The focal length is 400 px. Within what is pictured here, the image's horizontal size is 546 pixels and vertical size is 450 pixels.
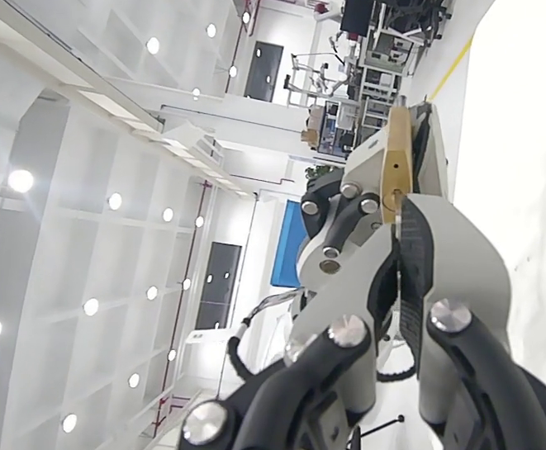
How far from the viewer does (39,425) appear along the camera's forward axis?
14.831ft

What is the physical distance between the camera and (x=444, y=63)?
3724 millimetres

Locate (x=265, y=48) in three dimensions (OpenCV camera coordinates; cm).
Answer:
(-9.5, -277.4, 628.5)

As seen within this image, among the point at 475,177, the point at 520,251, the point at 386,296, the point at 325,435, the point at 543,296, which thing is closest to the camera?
the point at 325,435

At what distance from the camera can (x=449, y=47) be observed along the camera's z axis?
11.916 ft

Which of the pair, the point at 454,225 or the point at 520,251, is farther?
the point at 520,251

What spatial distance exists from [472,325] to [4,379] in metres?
4.90

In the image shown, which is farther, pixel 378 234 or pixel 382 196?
pixel 382 196

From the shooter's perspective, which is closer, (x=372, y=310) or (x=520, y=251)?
(x=372, y=310)

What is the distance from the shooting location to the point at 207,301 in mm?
6498

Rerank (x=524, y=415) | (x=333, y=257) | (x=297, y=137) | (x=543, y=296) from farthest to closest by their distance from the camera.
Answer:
(x=297, y=137) → (x=543, y=296) → (x=333, y=257) → (x=524, y=415)

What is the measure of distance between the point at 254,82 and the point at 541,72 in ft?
20.80

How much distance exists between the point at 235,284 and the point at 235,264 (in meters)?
0.31

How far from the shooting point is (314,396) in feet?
0.24

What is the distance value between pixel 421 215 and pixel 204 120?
553.6cm

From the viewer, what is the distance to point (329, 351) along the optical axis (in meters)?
0.08

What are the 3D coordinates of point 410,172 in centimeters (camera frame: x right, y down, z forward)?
(5.2, -2.1, 14.3)

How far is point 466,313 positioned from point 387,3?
5.10 m

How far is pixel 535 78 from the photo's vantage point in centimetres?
32.0

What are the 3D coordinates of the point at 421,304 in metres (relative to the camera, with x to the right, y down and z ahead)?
(0.038, 0.020, 0.095)

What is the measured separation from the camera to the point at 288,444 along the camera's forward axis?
67 mm

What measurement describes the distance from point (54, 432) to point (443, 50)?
586.6 centimetres

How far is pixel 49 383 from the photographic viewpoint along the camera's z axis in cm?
463.0
